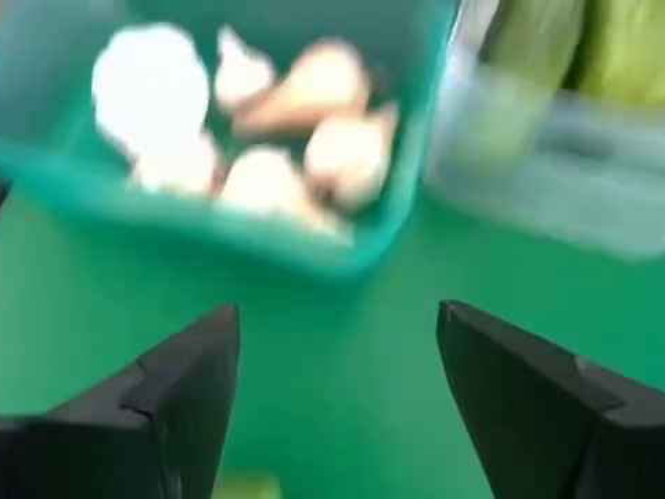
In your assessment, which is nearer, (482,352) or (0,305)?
(482,352)

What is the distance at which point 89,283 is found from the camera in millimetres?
209

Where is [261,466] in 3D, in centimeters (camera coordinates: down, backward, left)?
(8.8, -17.9, 2.9)

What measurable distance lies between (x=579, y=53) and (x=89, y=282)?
0.886ft

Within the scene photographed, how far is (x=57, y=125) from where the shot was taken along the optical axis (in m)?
0.217

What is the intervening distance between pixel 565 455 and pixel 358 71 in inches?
7.79

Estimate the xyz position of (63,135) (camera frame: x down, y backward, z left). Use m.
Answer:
(-0.060, -0.221, 0.140)

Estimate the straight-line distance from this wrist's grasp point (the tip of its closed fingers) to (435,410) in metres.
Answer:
0.105

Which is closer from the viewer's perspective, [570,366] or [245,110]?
[570,366]

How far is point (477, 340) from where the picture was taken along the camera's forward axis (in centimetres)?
8.9

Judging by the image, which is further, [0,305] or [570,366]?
[0,305]

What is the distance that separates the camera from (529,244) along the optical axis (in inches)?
8.99

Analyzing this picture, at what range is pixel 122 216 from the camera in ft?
0.685

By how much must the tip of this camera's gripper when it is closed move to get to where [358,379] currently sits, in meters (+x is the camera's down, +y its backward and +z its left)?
(0.037, -0.087, -0.011)

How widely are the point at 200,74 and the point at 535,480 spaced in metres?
0.207

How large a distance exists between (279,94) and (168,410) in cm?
19.2

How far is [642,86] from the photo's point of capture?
0.680 ft

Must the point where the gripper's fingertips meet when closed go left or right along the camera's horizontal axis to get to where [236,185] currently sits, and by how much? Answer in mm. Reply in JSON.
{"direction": "left", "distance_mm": 42}

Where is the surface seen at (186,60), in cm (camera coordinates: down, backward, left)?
(-9.0, -20.8, 7.0)

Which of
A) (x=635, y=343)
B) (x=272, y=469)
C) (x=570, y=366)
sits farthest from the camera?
(x=635, y=343)

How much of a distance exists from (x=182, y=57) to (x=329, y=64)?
0.071 meters

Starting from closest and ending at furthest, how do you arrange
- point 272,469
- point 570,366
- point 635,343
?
1. point 570,366
2. point 272,469
3. point 635,343

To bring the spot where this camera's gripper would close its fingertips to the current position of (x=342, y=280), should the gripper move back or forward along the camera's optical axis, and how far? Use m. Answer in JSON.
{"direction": "forward", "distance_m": 0.105}

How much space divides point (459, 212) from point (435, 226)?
0.050 feet

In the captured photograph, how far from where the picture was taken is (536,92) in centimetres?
21.3

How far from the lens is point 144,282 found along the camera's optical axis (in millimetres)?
211

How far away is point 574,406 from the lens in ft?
0.212
